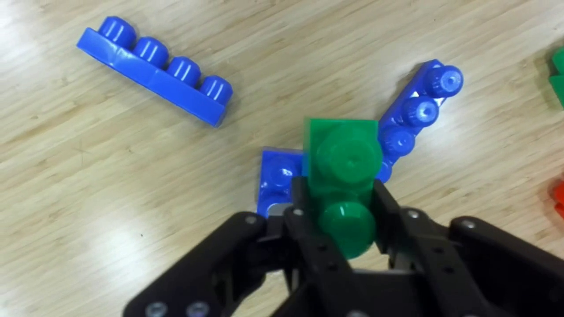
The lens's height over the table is 30.7 centimetres.
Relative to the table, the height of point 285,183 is 5.6 centimetres.
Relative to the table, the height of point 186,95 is 3.2 centimetres.
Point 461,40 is 0.0 centimetres above the table.
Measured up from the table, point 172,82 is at 3.2 centimetres.
